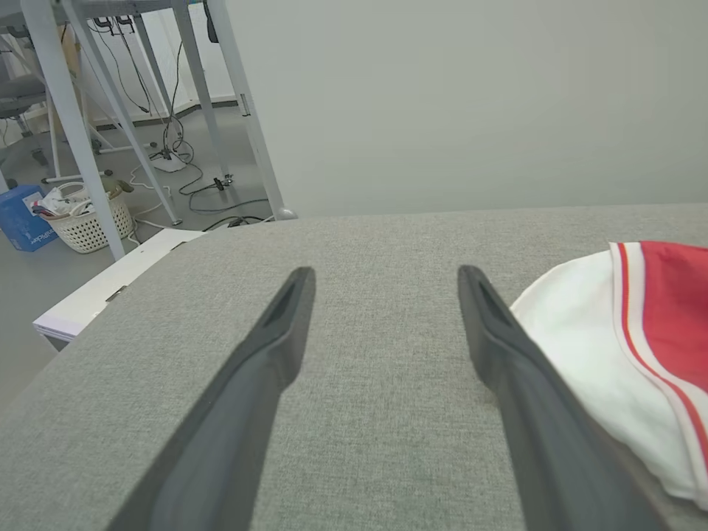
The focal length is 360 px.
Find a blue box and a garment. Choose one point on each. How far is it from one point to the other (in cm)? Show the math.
Blue box: pixel (29, 231), depth ≈ 118.2 cm
Garment: pixel (687, 334), depth ≈ 19.2 cm
Difference in the image plane ≈ 134.5 cm
Depth difference = 118.2 - 19.2 = 99.0 cm
Straight-line distance = √(difference in the image plane² + depth difference²) = √(134.5² + 99.0²) = 167.0 cm
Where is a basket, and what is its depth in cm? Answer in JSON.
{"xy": [78, 229], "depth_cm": 109.9}
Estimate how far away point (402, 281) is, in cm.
27.9
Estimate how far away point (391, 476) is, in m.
0.17
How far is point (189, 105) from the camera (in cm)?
265.8
